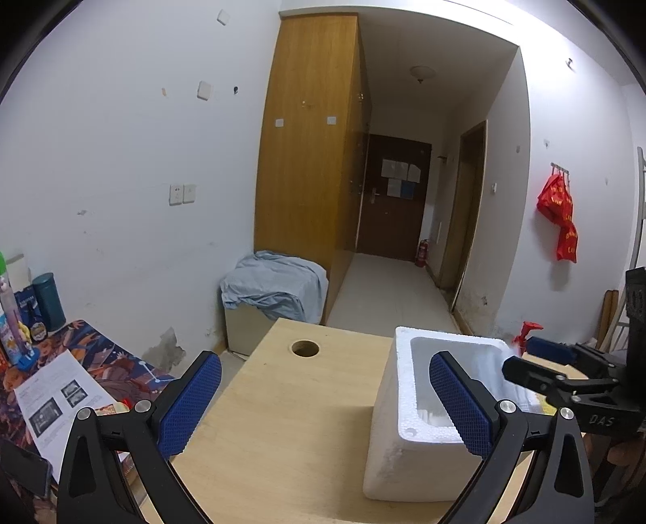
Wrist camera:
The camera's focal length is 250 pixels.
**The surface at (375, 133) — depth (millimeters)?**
About 3499 mm

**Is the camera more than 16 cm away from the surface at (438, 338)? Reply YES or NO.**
YES

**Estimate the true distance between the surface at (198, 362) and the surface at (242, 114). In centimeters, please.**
About 158.6 cm

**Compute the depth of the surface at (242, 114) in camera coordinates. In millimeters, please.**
About 1203 mm

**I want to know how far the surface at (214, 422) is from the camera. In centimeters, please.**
About 30.8 cm

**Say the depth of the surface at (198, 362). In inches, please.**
About 3.8 in

